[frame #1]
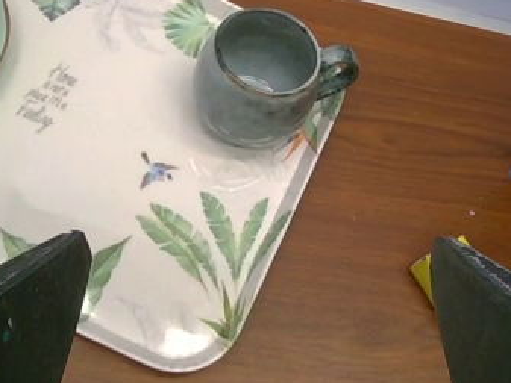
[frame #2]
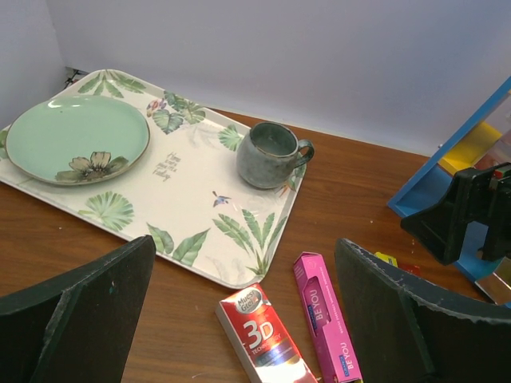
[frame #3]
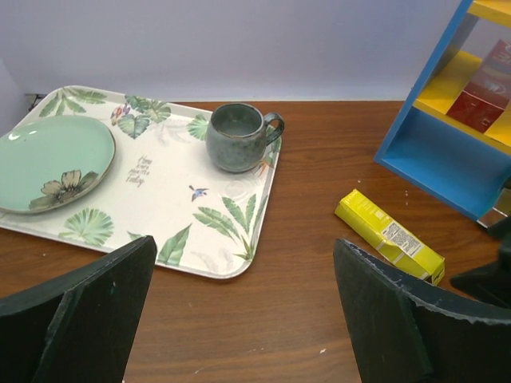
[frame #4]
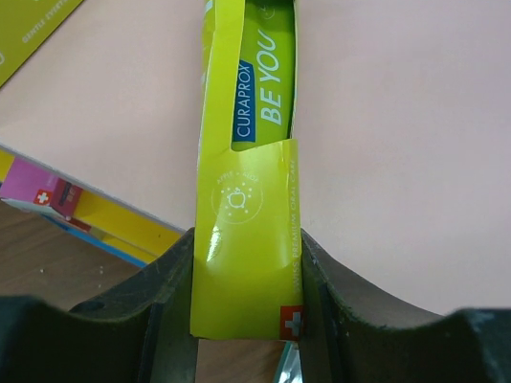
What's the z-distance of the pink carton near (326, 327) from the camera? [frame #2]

The range from the camera to the pink carton near (326, 327) is 38.2 cm.

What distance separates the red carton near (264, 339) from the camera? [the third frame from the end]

The red carton near (264, 339) is at a depth of 35.4 cm.

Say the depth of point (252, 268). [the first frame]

Point (252, 268) lies at roughly 44.8 cm from the camera.

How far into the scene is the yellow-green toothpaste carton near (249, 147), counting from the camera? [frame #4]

The yellow-green toothpaste carton near (249, 147) lies at roughly 12.1 cm from the camera.

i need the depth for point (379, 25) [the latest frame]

Point (379, 25) sits 19.6 cm from the camera.

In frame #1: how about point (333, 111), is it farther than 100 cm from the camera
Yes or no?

no

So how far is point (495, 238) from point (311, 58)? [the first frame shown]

The straight-line distance between point (495, 238) and point (311, 58) is 22.8 cm.

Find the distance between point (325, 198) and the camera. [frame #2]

Measured from the camera, point (325, 198) is 56.3 cm away.

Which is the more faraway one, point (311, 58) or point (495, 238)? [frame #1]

Out of point (311, 58) and point (495, 238), the one further from the camera is point (495, 238).

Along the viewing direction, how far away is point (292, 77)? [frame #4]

The picture puts point (292, 77) at a depth of 13.8 cm.

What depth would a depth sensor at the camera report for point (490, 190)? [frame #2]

The depth at point (490, 190) is 28.3 cm.

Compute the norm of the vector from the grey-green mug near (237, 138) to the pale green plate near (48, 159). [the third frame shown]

Straight-line distance, the grey-green mug near (237, 138) to the pale green plate near (48, 159): 31.0 cm.

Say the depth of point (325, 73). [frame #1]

Point (325, 73) lies at roughly 48.8 cm from the camera.

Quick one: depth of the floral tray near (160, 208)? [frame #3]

The floral tray near (160, 208) has a depth from the camera of 46.6 cm.

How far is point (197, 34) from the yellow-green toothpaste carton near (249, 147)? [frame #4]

The segment joining point (197, 34) and the yellow-green toothpaste carton near (249, 147) has a length of 9.3 cm.

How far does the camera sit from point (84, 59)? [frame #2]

Point (84, 59) sits 60.7 cm from the camera.

